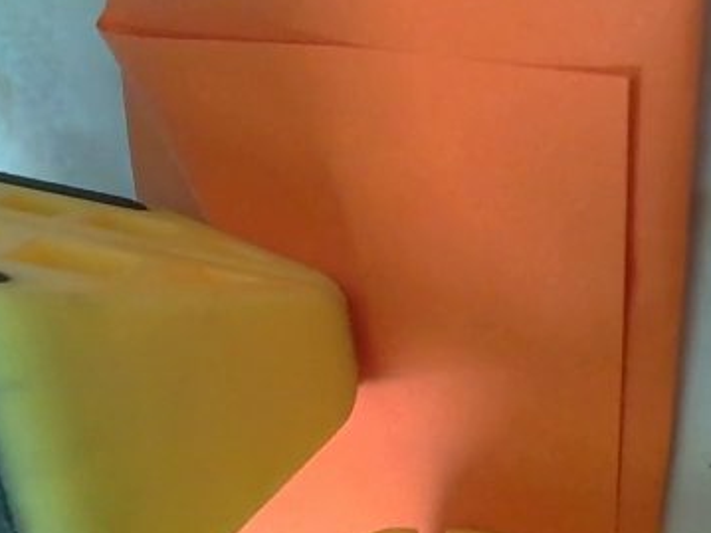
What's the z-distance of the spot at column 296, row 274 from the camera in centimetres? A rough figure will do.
9

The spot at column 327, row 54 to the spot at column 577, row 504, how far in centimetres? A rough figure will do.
5

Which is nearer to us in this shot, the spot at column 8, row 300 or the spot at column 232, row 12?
spot at column 8, row 300

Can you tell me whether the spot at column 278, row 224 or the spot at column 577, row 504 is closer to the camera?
spot at column 577, row 504

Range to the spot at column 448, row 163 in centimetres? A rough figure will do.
7

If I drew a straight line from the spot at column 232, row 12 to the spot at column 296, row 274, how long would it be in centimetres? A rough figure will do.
3

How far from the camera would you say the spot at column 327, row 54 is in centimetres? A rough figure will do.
8

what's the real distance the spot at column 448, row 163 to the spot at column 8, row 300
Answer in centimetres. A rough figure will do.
4

